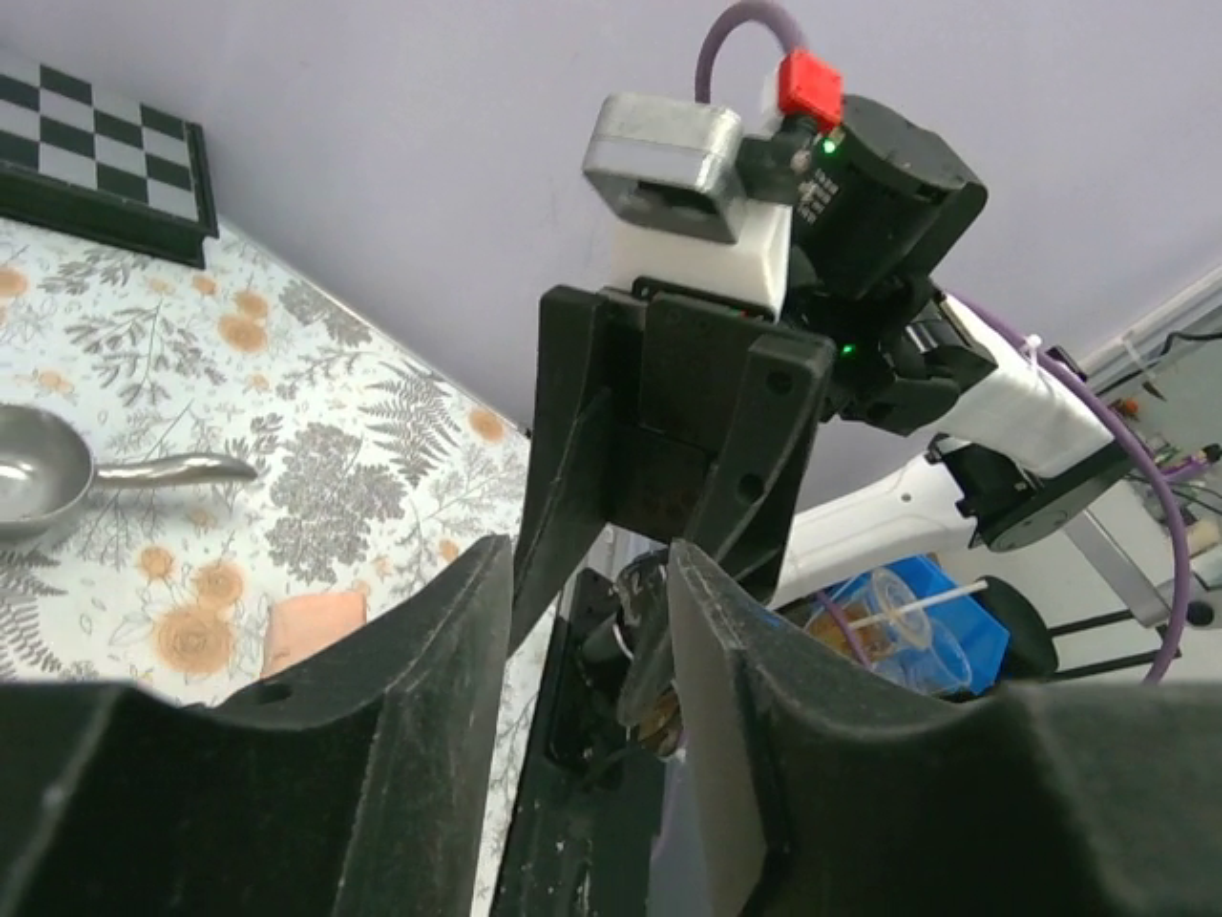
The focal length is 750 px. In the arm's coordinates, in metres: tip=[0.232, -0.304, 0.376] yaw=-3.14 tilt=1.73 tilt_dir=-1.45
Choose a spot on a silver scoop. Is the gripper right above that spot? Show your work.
Silver scoop: pixel (48, 469)
Where the gripper would land: below the image
Gap right in the image ≈ -0.158 m
Gap up in the image ≈ 0.230 m
Image right, in the arm's axes = (cos(yaw), sin(yaw)) = (cos(-3.14), sin(-3.14)) = (-1.000, -0.002)
Image up, in the arm's axes = (-sin(yaw), cos(yaw)) = (0.002, -1.000)
Move = gap right * image right + gap up * image up = -0.158 * (-1.000, -0.002) + 0.230 * (0.002, -1.000) = (0.158, -0.230) m
Target = tip + move = (0.232, -0.304) + (0.158, -0.230) = (0.390, -0.534) m
Length of the move = sqrt(0.158^2 + (-0.230)^2) = 0.279 m
Lined up (within 0.02 m)? 0.279 >= 0.02, so no
